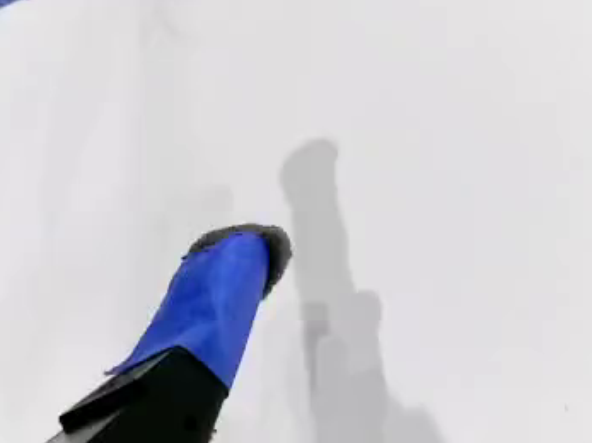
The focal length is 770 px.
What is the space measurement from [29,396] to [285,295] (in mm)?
142

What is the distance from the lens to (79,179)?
0.28m

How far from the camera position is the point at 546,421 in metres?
0.14

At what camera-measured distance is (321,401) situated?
0.18 metres

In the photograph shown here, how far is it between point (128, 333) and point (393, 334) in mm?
106

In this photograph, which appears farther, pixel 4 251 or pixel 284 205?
pixel 4 251

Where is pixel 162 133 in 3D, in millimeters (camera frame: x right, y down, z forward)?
(-42, -28, 242)

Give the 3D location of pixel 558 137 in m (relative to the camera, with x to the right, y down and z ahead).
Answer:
(0.049, -0.016, 0.142)

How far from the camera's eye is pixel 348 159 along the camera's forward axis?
18.1 centimetres

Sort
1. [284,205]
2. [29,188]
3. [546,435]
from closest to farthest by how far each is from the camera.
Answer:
[546,435], [284,205], [29,188]

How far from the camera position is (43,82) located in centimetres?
31.0

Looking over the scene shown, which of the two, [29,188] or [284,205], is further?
[29,188]

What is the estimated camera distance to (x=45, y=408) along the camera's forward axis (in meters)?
0.28

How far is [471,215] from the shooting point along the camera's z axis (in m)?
0.15

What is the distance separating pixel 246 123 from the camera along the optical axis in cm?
21.1

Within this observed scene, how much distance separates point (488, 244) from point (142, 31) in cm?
15.6

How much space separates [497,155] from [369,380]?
57 mm

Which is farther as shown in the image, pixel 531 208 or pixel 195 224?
pixel 195 224

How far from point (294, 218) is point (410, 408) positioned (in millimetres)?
55

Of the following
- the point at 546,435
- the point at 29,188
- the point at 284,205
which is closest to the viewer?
the point at 546,435

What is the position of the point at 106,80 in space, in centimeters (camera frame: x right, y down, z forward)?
(-6.8, -5.0, 27.4)

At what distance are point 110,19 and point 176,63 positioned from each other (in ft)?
0.17

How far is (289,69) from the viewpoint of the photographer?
20.0 centimetres
